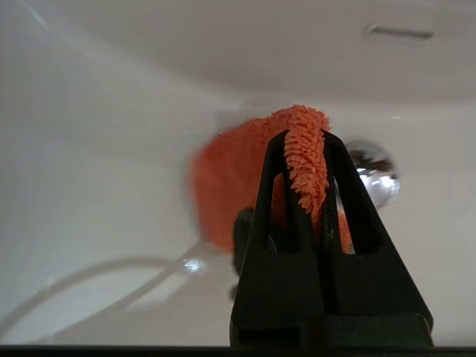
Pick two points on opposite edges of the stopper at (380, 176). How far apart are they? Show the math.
Physical span ≈ 6.5 cm
Opposite edges: (362, 140), (392, 199)
Span in the image = sqrt((392 - 362)^2 + (199 - 140)^2) = 66 px
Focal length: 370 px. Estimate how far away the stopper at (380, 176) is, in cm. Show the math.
Distance = focal length * physical span / span in the image = 370 * 6.5 / 66 = 36.4 cm
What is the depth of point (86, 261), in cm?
25.3
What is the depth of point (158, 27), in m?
0.268
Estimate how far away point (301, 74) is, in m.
0.331
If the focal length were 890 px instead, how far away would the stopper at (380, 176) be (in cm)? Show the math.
Distance = focal length * physical span / span in the image = 890 * 6.5 / 66 = 87.7 cm
